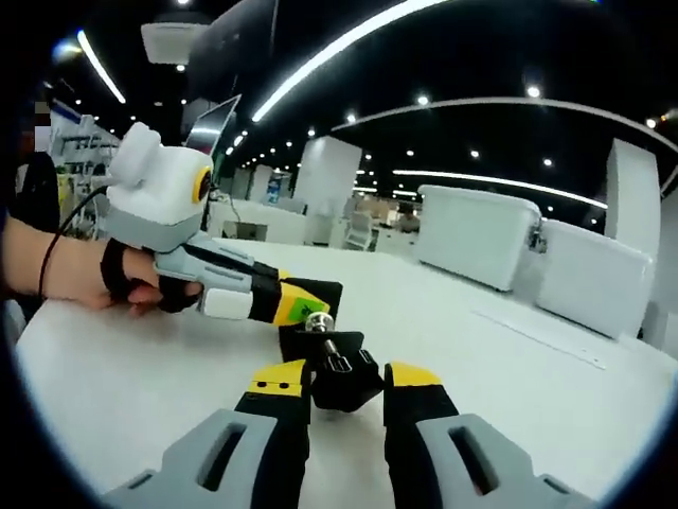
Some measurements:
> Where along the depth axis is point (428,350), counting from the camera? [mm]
197 millimeters
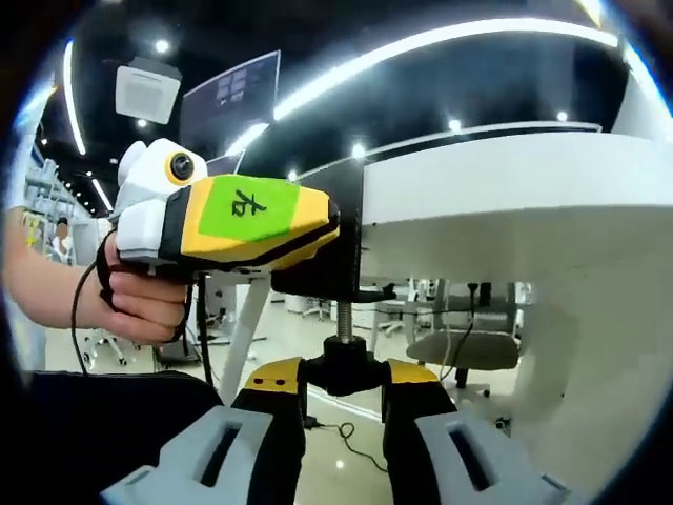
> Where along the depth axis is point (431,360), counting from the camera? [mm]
787 millimeters
